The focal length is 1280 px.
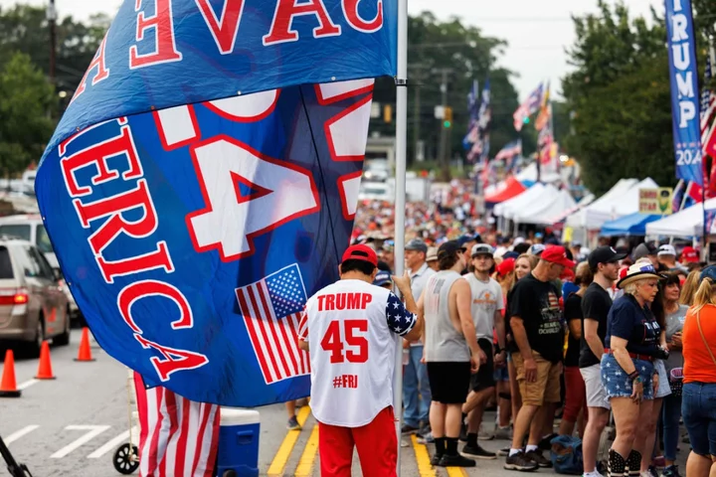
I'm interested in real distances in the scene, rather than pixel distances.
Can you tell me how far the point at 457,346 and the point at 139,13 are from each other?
4239mm

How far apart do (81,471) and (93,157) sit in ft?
11.1

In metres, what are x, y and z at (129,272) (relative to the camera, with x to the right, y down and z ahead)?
(-1.47, 0.22, 8.23)

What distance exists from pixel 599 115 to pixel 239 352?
29.8 meters

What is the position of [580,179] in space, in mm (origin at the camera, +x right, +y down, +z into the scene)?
(8860, -2359, 50906)

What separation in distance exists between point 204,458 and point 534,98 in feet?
117

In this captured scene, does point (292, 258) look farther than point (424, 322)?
No

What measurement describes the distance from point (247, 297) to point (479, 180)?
185 feet

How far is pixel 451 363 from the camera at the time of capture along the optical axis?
10727mm

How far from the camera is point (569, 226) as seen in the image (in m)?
30.0

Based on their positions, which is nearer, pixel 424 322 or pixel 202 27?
pixel 202 27

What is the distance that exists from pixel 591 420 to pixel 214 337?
3117 mm

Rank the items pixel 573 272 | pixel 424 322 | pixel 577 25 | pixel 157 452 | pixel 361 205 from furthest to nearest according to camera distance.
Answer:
pixel 361 205 → pixel 577 25 → pixel 573 272 → pixel 424 322 → pixel 157 452

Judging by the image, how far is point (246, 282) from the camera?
27.7ft

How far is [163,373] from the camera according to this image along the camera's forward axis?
27.1 feet

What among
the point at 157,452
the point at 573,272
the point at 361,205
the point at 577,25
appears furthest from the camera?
the point at 361,205

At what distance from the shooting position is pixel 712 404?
821 cm

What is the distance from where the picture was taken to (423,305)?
36.4ft

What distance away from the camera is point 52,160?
8016 mm

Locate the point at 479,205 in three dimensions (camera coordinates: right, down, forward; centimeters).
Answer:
(566, -155, 5928)

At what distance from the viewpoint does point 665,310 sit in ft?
34.6

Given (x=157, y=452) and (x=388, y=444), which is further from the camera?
(x=157, y=452)

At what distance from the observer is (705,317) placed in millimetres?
8305
